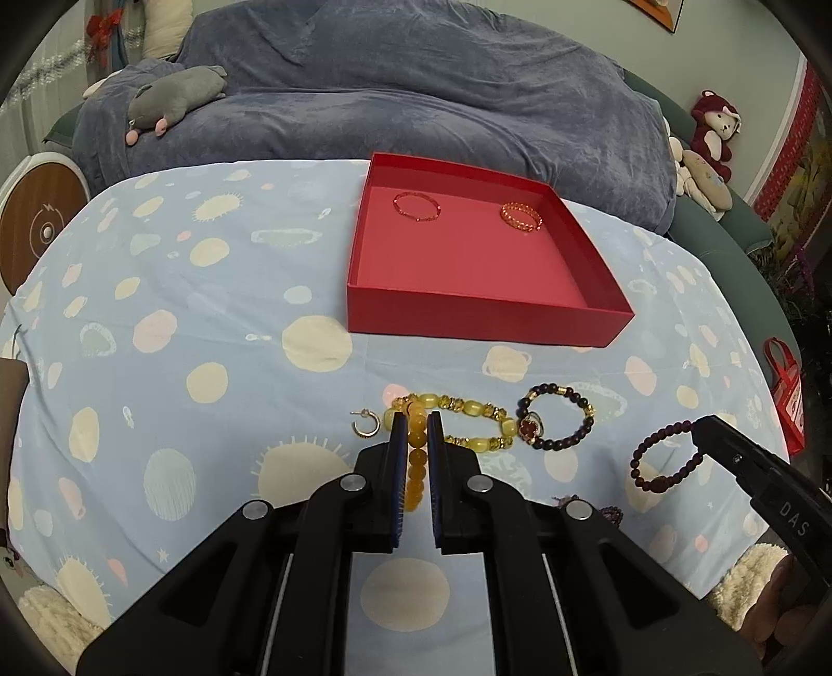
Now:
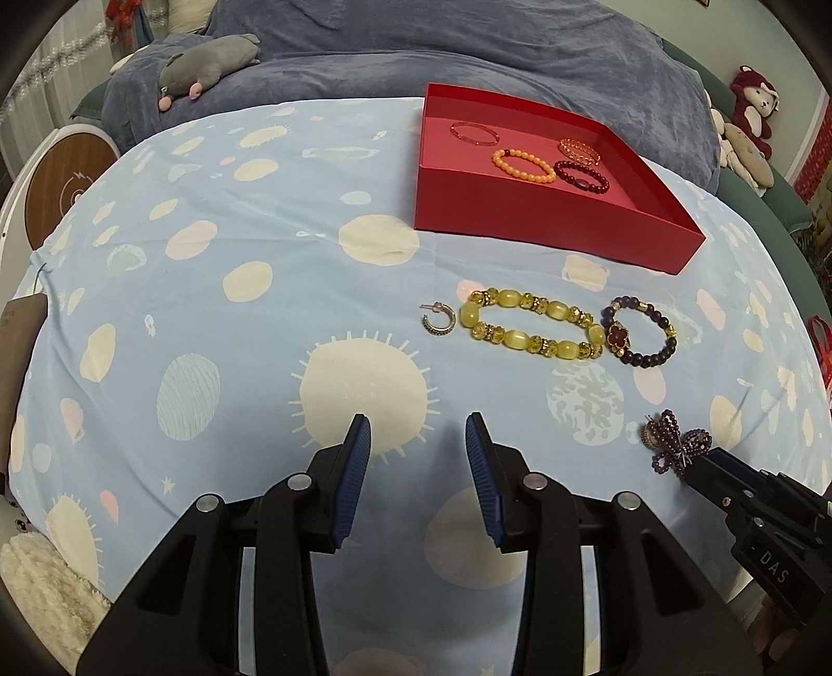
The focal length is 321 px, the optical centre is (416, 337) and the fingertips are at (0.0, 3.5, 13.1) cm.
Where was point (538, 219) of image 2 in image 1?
[461, 321]
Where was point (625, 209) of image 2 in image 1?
[548, 305]
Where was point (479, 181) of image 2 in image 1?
[405, 295]
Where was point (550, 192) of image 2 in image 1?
[473, 300]
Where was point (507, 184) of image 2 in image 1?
[431, 297]
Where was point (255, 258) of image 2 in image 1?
[212, 358]
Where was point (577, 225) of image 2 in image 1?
[500, 323]
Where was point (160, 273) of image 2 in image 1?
[130, 364]
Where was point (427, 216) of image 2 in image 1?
[358, 322]
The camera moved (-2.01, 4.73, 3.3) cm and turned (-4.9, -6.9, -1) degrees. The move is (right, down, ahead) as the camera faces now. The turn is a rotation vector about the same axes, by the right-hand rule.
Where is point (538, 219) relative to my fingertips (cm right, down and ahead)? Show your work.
In image 1: (461, 321)
Lens distortion: too large to triangulate
Depth by eye ≈ 19.0 cm
Right of the camera ≈ 8.0 cm
Down from the camera ≈ -7.8 cm
Offset = (right, down, depth) - fingertips = (8.0, -7.8, 19.0) - (0.0, 3.5, 13.1) = (8.0, -11.3, 5.9) cm
Would the fingertips close on that exact spot? no
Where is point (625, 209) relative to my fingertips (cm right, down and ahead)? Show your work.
In image 1: (548, 305)
Lens distortion: too large to triangulate
Depth by eye ≈ 16.9 cm
Right of the camera ≈ 14.0 cm
Down from the camera ≈ -8.6 cm
Offset = (right, down, depth) - fingertips = (14.0, -8.6, 16.9) - (0.0, 3.5, 13.1) = (14.0, -12.1, 3.8) cm
Would the fingertips close on that exact spot? no
